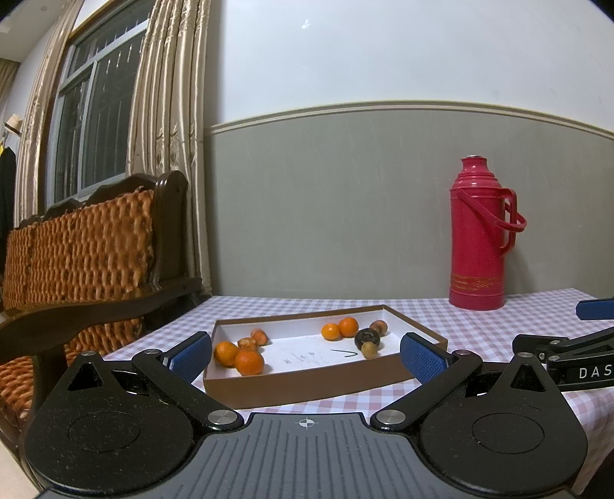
> Need depth of pixel (270, 194) from the camera. Reply in plain English.
Maybe 824 mm.
> What's the z-distance of pixel (346, 332) from the camera? Reply in plain English.
About 500 mm.
> Relative to the camera, is pixel (505, 107) farther off than pixel (291, 325)?
yep
> What depth would a depth sensor at the camera report for pixel (219, 225)? Reply in plain English.
Somewhere near 875 mm.
> Depth check: which is nearer the camera, pixel (175, 285) or pixel (515, 307)? Reply in plain English.
Pixel (515, 307) is in front.
